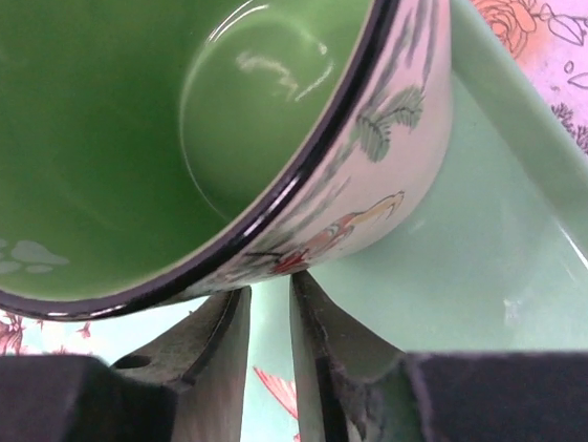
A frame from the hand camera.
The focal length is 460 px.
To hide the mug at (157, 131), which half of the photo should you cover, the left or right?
left
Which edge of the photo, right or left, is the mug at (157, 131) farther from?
right
